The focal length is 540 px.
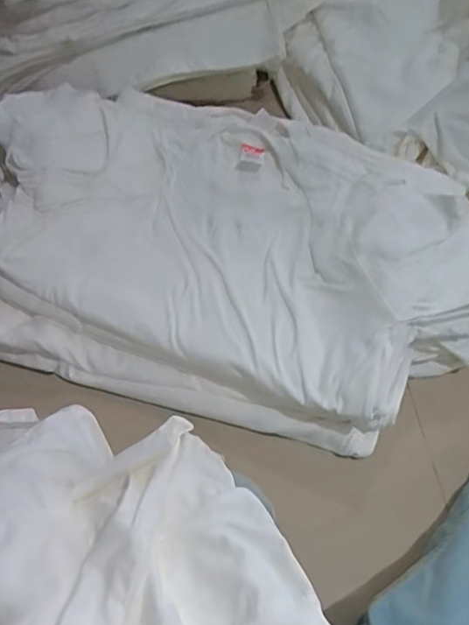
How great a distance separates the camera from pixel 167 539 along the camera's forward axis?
0.40 meters

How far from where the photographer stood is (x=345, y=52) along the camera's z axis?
0.97m

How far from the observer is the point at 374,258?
2.025 ft

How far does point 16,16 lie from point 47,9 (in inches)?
1.99

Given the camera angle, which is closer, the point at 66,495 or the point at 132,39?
the point at 66,495

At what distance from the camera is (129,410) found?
0.64 m

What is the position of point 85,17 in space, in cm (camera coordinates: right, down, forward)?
(-24.5, -47.6, 92.9)

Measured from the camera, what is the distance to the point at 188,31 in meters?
0.95

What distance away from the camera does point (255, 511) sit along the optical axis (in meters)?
0.41

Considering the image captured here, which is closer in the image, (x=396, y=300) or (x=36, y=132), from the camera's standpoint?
(x=396, y=300)

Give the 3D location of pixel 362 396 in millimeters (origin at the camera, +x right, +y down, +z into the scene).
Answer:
(131, 87, 554)

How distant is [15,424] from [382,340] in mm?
414

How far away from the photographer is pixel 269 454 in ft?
1.97

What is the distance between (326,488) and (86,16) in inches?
32.77

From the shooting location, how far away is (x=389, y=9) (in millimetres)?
1056

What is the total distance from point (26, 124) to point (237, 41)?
48.1cm

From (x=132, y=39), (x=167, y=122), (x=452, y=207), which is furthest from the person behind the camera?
(x=132, y=39)

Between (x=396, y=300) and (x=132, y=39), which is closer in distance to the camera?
(x=396, y=300)

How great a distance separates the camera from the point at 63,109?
732 millimetres

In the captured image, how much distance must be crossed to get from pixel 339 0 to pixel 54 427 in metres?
0.92

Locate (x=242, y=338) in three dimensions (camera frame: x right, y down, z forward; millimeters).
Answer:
(9, 30, 606)

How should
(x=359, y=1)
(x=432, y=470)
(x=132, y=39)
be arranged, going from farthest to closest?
(x=359, y=1), (x=132, y=39), (x=432, y=470)

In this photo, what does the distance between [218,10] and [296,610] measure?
91.4 centimetres
